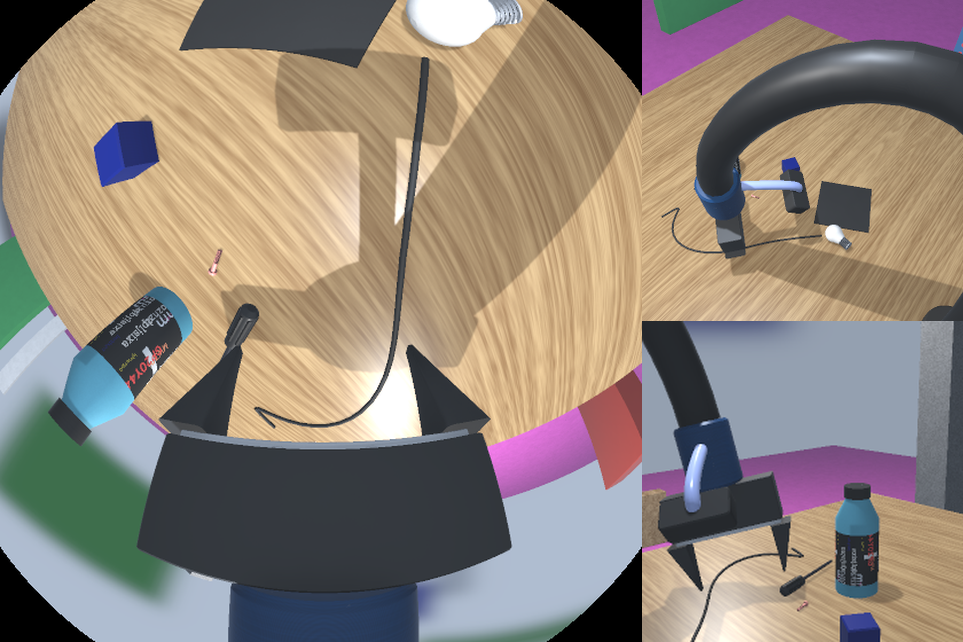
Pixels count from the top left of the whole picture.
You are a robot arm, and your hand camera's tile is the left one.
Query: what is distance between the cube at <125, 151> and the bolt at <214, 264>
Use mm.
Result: 90 mm
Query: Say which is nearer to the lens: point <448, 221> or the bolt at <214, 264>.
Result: point <448, 221>
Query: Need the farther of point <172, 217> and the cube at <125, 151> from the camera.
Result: point <172, 217>
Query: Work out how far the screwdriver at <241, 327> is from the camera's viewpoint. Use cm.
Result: 14.6 cm
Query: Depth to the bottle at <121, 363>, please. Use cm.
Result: 11.0 cm
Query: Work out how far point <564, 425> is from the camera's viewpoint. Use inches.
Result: 46.8 in
